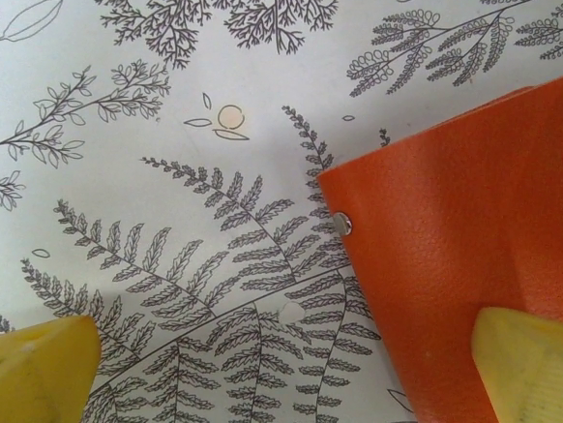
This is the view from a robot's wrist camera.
Q1. What's the camera depth reading for the card holder @ <468, 241>?
A) 43.8 centimetres B) 20.0 centimetres C) 9.1 centimetres
A1. C)

Q2. Vertical misalignment, gripper frame, to the card holder @ <468, 241>: how much and which way?
A) up 2.1 centimetres B) down 2.1 centimetres
A2. A)

Q3. Is the tool tip left of the card holder @ <468, 241>?
A) No B) Yes
A3. B)

